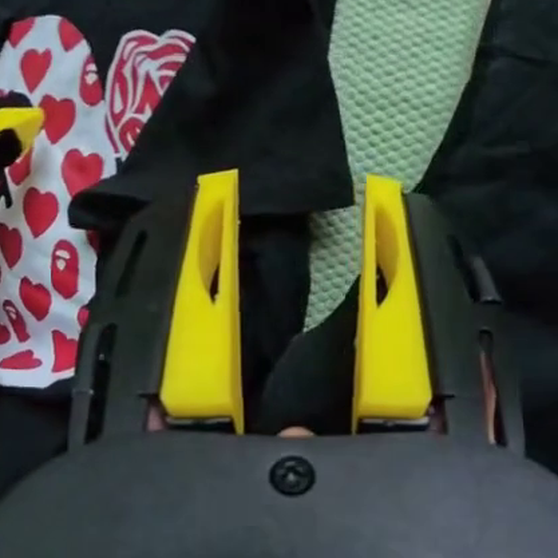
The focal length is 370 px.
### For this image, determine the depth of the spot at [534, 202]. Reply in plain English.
About 9.7 cm from the camera.

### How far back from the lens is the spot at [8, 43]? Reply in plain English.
Approximately 21.3 cm.

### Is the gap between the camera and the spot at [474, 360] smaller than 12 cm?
yes

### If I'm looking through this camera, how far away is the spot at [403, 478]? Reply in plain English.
Depth: 5.1 cm.

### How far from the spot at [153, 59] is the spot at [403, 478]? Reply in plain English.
They're about 23.6 cm apart.

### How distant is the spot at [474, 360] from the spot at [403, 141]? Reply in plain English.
About 13.8 cm apart.

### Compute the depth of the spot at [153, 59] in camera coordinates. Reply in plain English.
That's 19.5 cm.

